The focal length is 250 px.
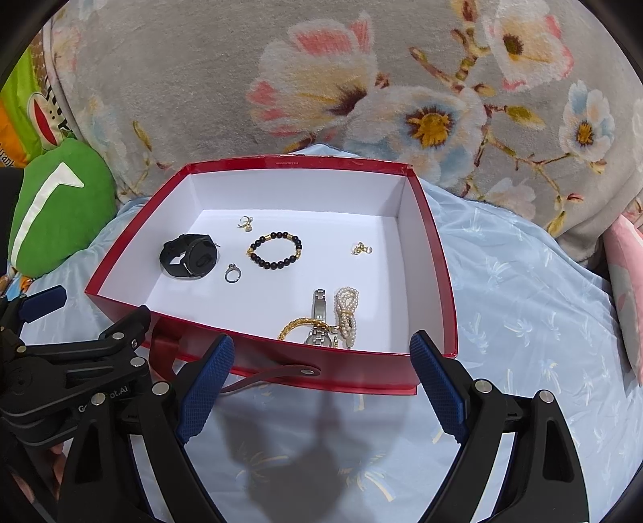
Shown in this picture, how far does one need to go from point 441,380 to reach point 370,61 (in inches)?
13.12

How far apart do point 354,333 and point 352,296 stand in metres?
0.045

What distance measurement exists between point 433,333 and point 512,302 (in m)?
0.201

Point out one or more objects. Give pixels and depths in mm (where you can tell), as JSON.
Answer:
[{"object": "smooth light-blue sheet", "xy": [522, 322], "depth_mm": 251}, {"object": "dark bead bracelet", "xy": [275, 250]}, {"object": "plush floral blanket", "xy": [242, 80], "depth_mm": 252}, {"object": "red box", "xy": [438, 257], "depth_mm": 191}, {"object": "steel-link watch", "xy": [319, 315], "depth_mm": 246}]

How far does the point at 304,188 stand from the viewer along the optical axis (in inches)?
12.95

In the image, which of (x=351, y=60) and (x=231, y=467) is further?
(x=351, y=60)

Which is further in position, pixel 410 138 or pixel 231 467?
pixel 410 138

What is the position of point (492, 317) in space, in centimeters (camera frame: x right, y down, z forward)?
(21.4, 5.9, 26.0)

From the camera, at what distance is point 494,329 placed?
248 millimetres

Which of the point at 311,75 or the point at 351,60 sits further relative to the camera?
the point at 311,75

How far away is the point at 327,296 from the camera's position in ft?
0.872

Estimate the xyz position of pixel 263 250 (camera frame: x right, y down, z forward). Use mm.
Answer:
(-76, -25, 310)

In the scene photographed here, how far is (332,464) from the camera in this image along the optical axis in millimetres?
156

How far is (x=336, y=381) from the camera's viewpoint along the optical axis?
188 mm

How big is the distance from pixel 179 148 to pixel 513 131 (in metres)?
0.542

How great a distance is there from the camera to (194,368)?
76 mm

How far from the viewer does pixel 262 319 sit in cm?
24.8

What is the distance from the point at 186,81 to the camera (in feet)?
0.795
